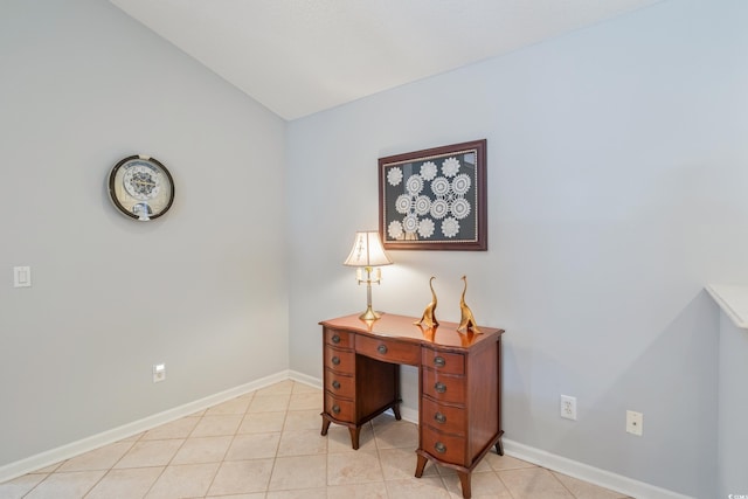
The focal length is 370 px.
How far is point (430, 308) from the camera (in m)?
2.197
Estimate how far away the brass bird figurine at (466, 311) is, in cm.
203.9
